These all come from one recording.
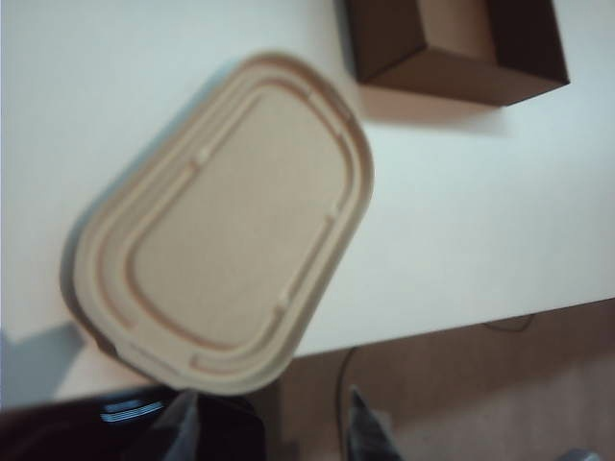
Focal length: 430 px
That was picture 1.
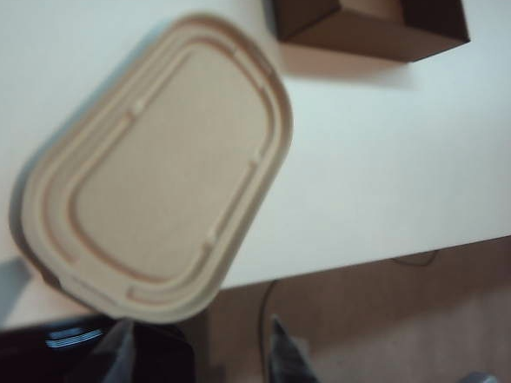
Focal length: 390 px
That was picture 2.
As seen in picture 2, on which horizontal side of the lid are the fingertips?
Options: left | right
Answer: right
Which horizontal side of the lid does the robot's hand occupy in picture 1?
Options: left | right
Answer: right
